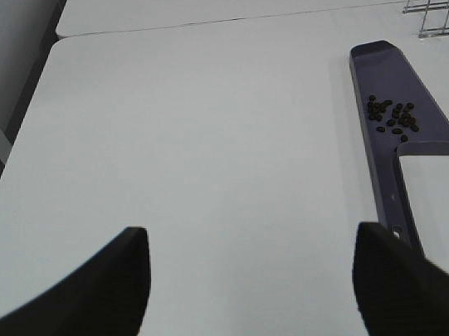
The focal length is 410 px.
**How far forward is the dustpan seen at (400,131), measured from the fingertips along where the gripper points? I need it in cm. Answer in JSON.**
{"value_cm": 35.1}

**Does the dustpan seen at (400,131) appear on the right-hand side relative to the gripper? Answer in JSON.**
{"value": true}

